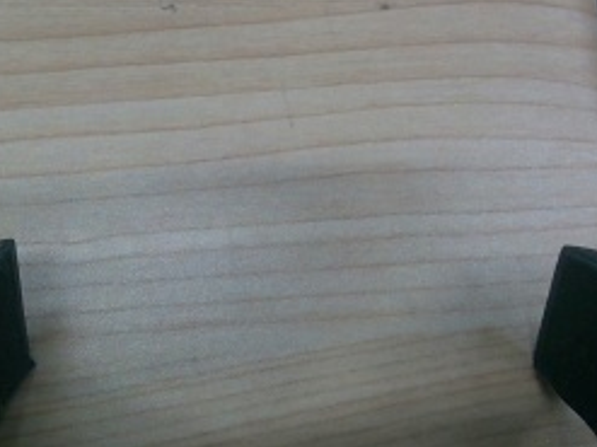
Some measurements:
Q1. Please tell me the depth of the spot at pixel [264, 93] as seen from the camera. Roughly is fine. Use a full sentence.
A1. By my estimate, the spot at pixel [264, 93] is 122mm from the camera.

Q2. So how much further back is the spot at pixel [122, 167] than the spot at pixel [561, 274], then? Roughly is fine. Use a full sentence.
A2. Relative to the spot at pixel [561, 274], the spot at pixel [122, 167] is further back by 24mm.

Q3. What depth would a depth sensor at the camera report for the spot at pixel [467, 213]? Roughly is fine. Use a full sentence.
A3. The range from the camera to the spot at pixel [467, 213] is 113mm.

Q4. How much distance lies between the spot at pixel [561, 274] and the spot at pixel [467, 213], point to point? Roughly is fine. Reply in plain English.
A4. Straight-line distance, the spot at pixel [561, 274] to the spot at pixel [467, 213]: 31mm.

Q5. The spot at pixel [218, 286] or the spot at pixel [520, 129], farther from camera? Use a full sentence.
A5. Between the spot at pixel [218, 286] and the spot at pixel [520, 129], the more distant from the lens is the spot at pixel [520, 129].

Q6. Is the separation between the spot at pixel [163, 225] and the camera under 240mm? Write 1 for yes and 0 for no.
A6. 1

